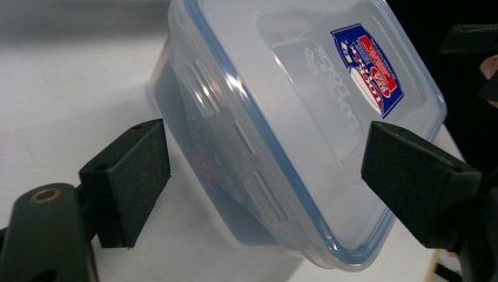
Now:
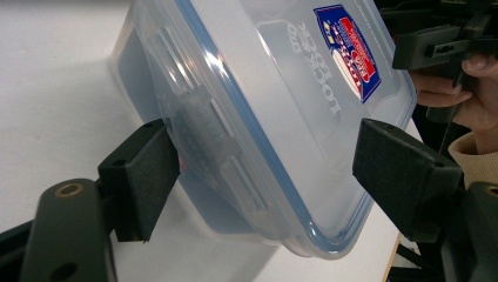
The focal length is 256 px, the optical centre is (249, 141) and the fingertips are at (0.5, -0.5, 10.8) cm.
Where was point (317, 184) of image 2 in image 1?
[337, 199]
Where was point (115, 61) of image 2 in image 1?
[152, 86]
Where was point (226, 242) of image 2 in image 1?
[251, 253]
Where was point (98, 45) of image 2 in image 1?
[137, 73]
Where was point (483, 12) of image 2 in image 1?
out of view
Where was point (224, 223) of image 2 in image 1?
[250, 235]
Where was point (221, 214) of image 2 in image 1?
[247, 226]
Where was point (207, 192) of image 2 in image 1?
[234, 205]
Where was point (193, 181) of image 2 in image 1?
[220, 195]
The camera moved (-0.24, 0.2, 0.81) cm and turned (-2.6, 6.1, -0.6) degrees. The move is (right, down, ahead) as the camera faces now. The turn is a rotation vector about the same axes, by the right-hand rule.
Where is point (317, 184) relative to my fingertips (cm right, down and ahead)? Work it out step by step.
In image 1: (337, 199)
Lens distortion: small
Corrected for the turn = (337, 199) rotated by (2.6, -6.1, 0.6) degrees = (306, 186)
Shift in x = 306 - 317 = -11 px
Pixels from centre = 306 - 249 = 57 px
Depth = (focal length * move right - pixels from centre * move ahead) / shift = (256 * (-0.24) - 57 * 0.81) / (-11) = (-61.44 - 46.17) / (-11) = -107.61 / (-11) = 9.8 cm
Right of the camera = (x - centre x) * depth / focal length = (317 - 249) * 9.8 / 256 = 2.6 cm
Down from the camera = (y - centre y) * depth / focal length = (184 - 141) * 9.8 / 256 = 1.6 cm
From the fingertips = (right, down, depth) - fingertips = (2.6, 1.6, 9.8) - (0.5, -0.5, 10.8) = (2.1, 2.1, -1.0) cm
Between the fingers? maybe
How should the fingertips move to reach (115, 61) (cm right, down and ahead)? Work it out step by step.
In image 1: (152, 86)
Lens distortion: small
Corrected for the turn = (152, 86) rotated by (2.6, -6.1, 0.6) degrees = (119, 69)
Shift in y = 69 - 61 = 8 px, too small to triangulate
Depth by eye: about 11.9 cm
Right of the camera = (x - centre x) * depth / focal length = (115 - 249) * 11.9 / 256 = -6.2 cm
Down from the camera = (y - centre y) * depth / focal length = (61 - 141) * 11.9 / 256 = -3.7 cm
From the fingertips = (right, down, depth) - fingertips = (-6.2, -3.7, 11.9) - (0.5, -0.5, 10.8) = (-6.7, -3.2, 1.1) cm
Between the fingers? no
